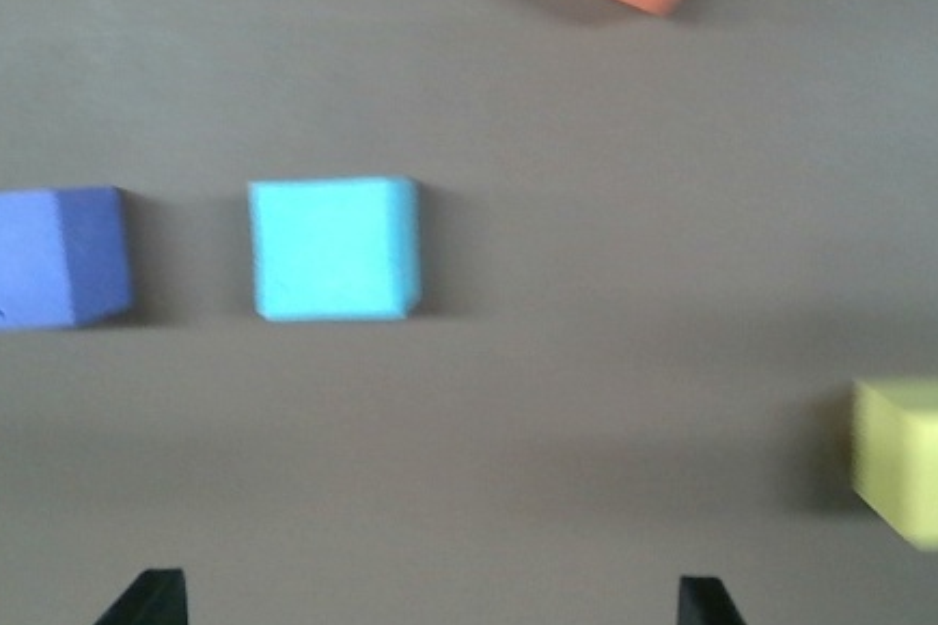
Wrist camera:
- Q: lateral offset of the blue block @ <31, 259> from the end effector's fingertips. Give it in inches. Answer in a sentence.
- To be in line with the blue block @ <31, 259>, the fingertips should slide 7.5in to the left.
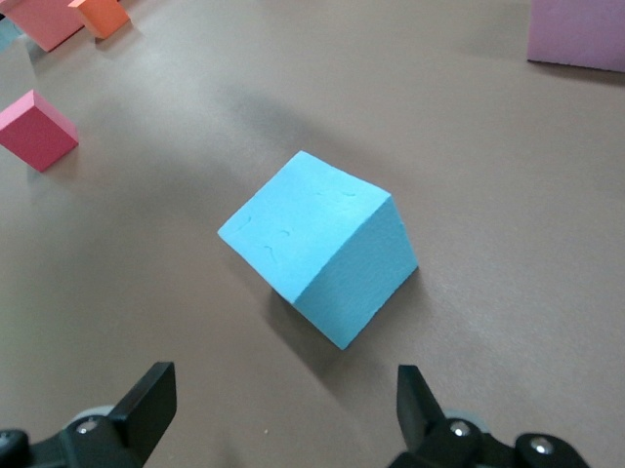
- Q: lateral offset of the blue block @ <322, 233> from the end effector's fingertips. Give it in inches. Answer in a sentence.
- To be in line with the blue block @ <322, 233>, the fingertips should slide 0.6in to the right.
